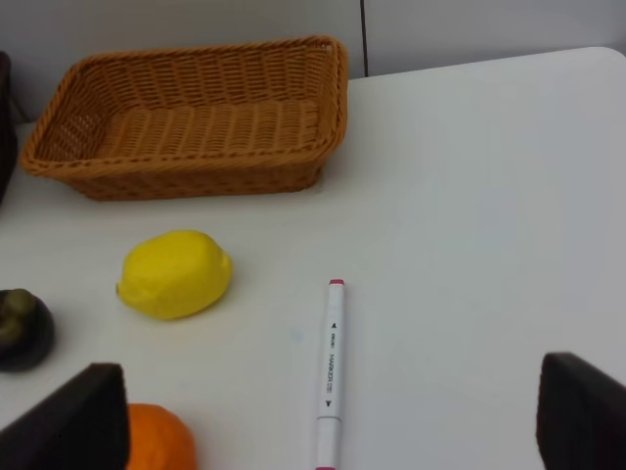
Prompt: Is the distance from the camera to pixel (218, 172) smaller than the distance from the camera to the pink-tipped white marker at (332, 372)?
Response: No.

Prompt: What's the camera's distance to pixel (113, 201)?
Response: 58.4 cm.

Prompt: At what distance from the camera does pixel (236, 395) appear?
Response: 42.3 cm.

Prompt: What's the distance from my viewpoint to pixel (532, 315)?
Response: 43.5 cm.

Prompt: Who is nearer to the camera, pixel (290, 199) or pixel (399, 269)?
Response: Pixel (399, 269).

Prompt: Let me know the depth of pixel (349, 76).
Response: 71.4 cm.

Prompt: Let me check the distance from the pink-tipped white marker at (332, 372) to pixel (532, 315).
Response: 15.4 cm.

